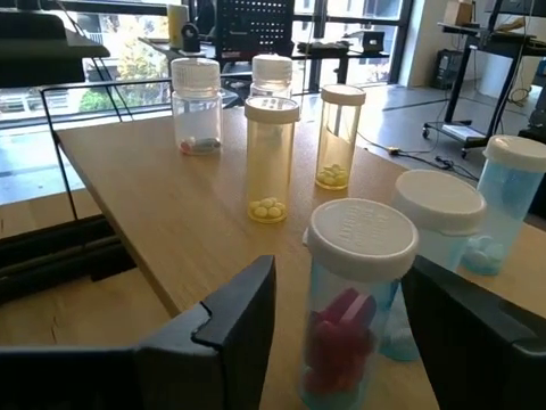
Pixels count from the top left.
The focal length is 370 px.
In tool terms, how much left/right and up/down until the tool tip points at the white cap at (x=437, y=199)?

Right 25 mm, up 21 mm

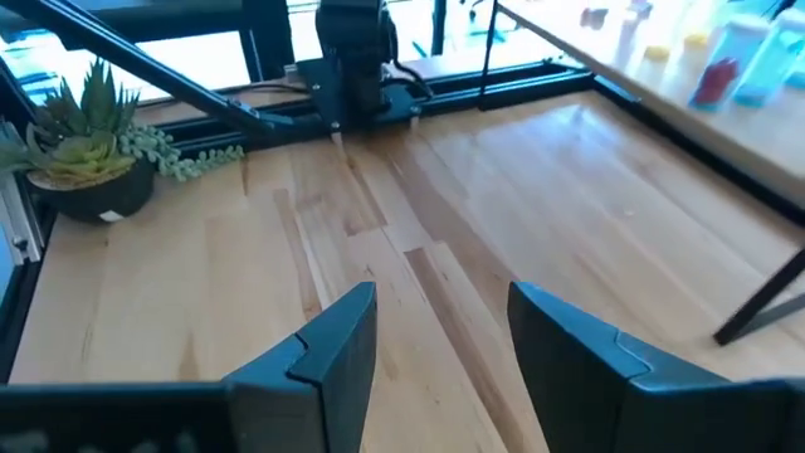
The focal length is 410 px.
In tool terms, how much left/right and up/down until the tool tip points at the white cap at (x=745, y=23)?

Right 216 mm, up 88 mm

